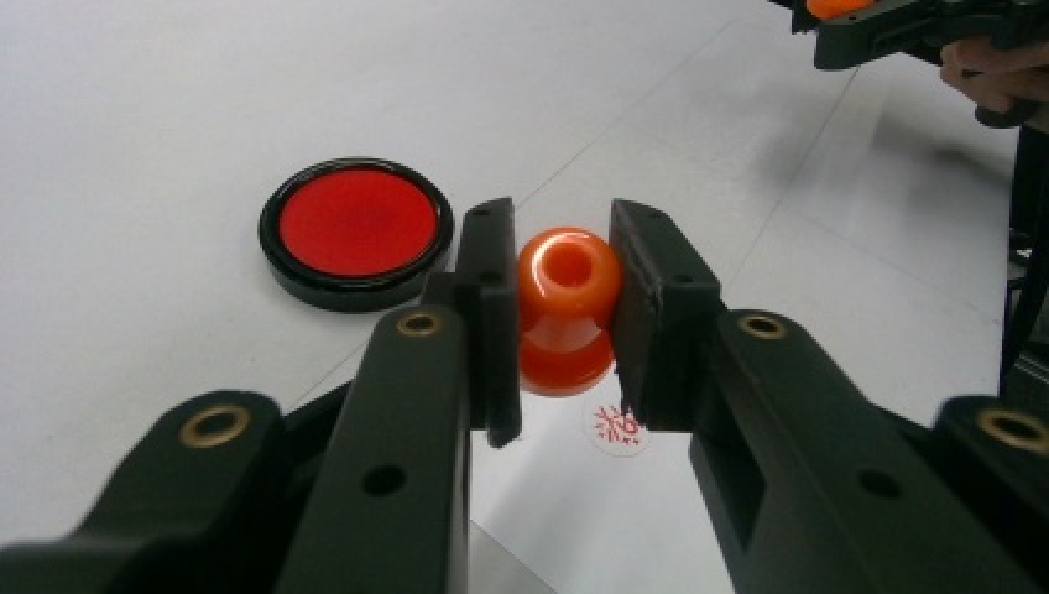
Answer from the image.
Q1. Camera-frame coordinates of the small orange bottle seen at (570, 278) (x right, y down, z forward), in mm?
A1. (9, -4, 101)

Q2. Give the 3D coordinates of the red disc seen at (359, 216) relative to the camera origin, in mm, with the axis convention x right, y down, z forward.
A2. (-61, -30, 199)

